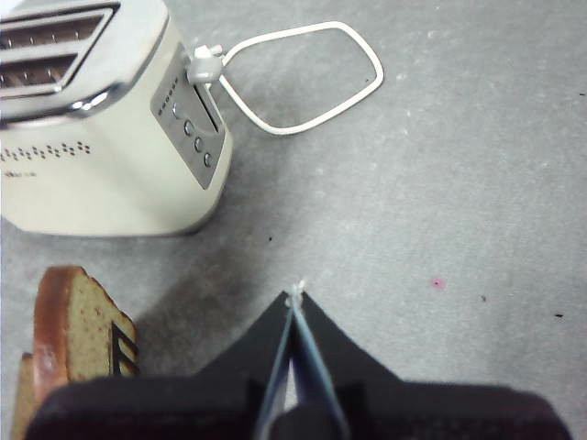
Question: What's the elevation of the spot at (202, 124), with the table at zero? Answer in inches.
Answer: 3.7

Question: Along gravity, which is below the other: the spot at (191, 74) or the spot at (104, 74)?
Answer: spot at (191, 74)

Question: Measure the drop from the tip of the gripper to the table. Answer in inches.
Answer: 8.8

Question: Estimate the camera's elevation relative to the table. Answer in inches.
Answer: 13.6

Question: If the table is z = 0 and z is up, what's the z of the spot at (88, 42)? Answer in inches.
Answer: 7.5

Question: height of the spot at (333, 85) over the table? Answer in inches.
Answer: 0.0

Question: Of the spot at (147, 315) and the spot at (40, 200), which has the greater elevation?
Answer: spot at (40, 200)

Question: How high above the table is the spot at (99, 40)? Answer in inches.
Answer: 7.4

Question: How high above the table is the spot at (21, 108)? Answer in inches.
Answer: 7.6

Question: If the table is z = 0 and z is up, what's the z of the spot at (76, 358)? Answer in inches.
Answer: 5.0

